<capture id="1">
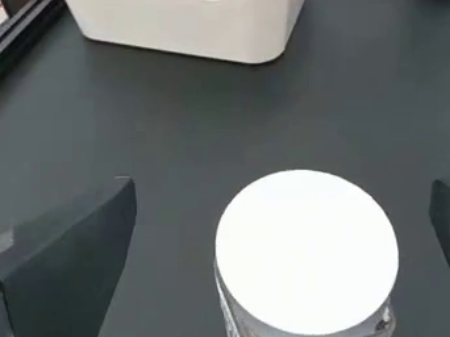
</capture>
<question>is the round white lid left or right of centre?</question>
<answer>right</answer>
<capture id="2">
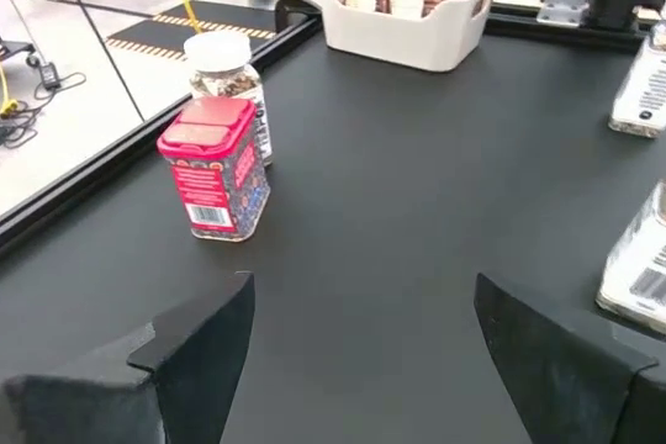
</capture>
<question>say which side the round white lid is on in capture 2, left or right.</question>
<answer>left</answer>
